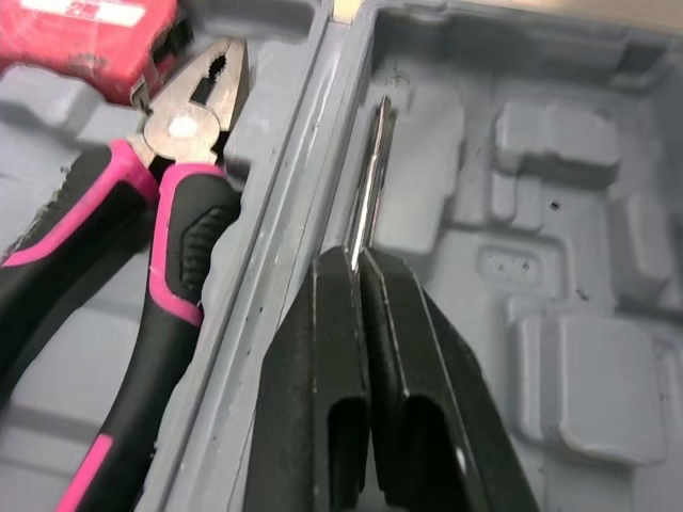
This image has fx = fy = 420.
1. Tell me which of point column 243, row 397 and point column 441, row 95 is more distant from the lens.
point column 441, row 95
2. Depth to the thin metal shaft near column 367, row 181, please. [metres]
0.119 m
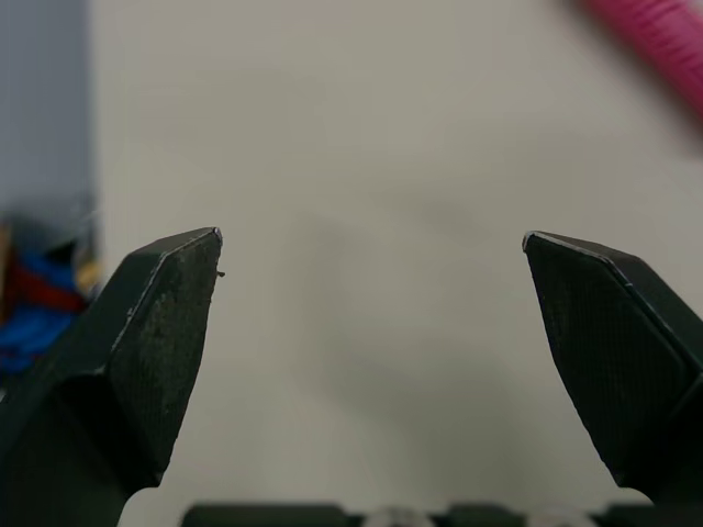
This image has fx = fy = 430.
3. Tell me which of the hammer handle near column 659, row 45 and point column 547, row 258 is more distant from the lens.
the hammer handle near column 659, row 45
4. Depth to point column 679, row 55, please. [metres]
0.151 m
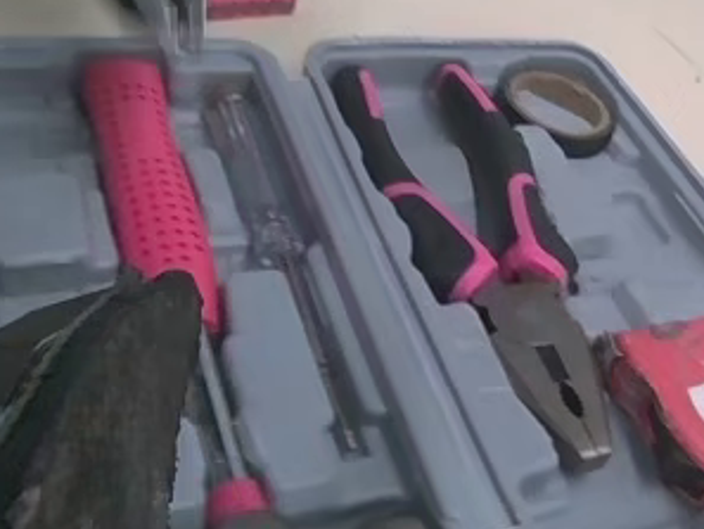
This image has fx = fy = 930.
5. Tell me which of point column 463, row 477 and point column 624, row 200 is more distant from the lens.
point column 624, row 200
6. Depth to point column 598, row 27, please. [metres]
0.389 m
